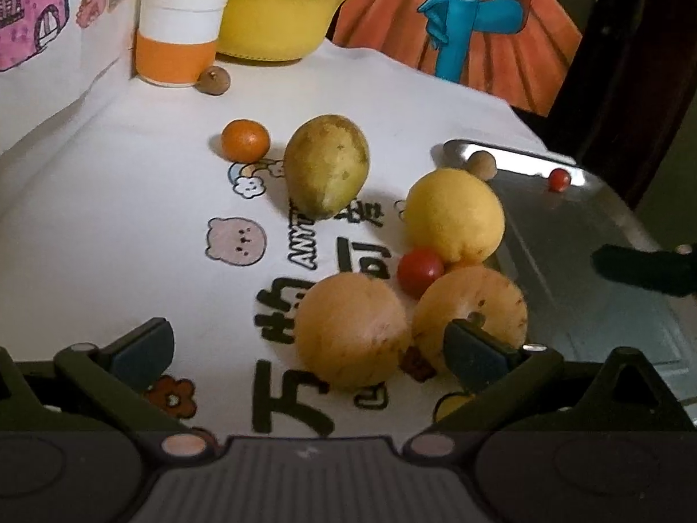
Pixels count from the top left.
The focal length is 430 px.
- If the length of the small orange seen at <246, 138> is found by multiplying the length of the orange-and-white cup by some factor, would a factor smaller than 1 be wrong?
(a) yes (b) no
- b
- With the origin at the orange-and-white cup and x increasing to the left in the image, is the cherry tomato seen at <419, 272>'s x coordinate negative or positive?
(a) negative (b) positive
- a
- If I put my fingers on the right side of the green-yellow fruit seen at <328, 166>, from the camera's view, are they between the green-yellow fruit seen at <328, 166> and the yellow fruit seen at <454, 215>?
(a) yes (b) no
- a
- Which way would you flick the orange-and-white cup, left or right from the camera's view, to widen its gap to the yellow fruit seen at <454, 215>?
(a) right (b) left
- b
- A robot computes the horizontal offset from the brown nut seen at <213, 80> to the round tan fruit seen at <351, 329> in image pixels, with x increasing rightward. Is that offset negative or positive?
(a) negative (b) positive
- b
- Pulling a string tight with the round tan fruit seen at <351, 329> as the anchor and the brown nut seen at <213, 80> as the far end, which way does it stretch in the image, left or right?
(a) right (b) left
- b
